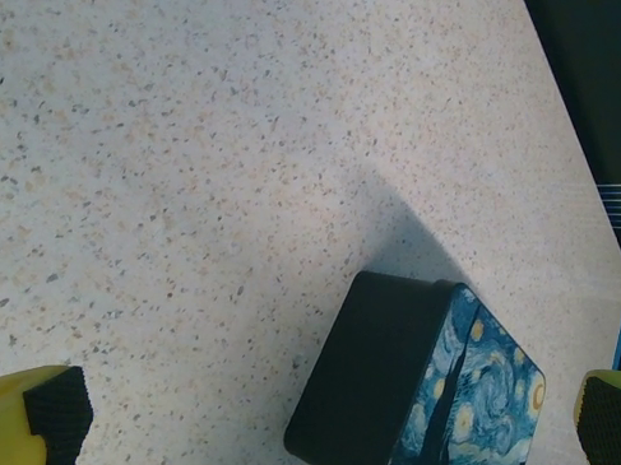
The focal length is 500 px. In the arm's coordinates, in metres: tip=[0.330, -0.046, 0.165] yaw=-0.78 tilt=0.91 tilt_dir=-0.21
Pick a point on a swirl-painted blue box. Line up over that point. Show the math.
Swirl-painted blue box: pixel (418, 408)
Where the gripper would land: (48, 285)
Gap right in the picture ≈ 0.153 m
Gap up in the picture ≈ -0.075 m
Picture right, in the arm's axes = (cos(yaw), sin(yaw)) = (cos(-0.78), sin(-0.78)) = (0.711, -0.703)
Picture up, in the arm's axes = (-sin(yaw), cos(yaw)) = (0.703, 0.711)
Move = gap right × picture right + gap up × picture up = 0.153 × (0.711, -0.703) + (-0.075) × (0.703, 0.711) = (0.056, -0.161) m
Goal = tip + move = (0.330, -0.046) + (0.056, -0.161) = (0.386, -0.207) m
Distance to move = √(0.056² + (-0.161)²) = 0.170 m
Lined up before moving (within 0.02 m)? 0.170 ≥ 0.02, so no
